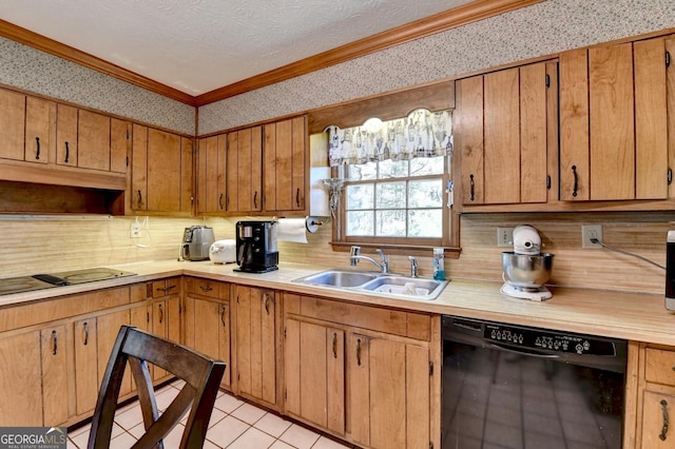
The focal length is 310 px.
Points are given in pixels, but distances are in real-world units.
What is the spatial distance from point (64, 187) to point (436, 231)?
2740 millimetres

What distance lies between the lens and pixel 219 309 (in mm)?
2199

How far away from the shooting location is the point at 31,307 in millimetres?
1664

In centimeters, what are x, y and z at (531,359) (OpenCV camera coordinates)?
(79, 55, 125)

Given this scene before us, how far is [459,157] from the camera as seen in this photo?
5.74 feet

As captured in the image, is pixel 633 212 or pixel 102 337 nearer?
pixel 633 212

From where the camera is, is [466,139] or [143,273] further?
[143,273]

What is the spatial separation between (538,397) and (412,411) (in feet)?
1.82

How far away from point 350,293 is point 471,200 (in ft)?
2.75

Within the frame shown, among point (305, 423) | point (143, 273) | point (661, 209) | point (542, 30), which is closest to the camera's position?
point (661, 209)

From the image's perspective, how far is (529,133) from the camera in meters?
1.55

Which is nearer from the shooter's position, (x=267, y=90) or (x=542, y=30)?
(x=542, y=30)

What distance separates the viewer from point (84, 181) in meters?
2.13

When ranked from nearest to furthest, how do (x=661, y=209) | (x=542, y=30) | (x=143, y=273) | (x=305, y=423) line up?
1. (x=661, y=209)
2. (x=542, y=30)
3. (x=305, y=423)
4. (x=143, y=273)

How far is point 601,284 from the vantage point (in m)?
1.63

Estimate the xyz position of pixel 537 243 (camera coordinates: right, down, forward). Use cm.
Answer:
(100, 10, 154)

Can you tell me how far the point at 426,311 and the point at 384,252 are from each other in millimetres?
806

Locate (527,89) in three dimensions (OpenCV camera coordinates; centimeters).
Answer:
(96, -69, 156)

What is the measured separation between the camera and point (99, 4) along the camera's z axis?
1706 mm

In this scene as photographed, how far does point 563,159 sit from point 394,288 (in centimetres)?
117

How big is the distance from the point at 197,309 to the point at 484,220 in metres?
2.12

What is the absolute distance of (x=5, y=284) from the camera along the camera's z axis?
1836mm

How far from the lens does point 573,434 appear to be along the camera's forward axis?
3.94 ft
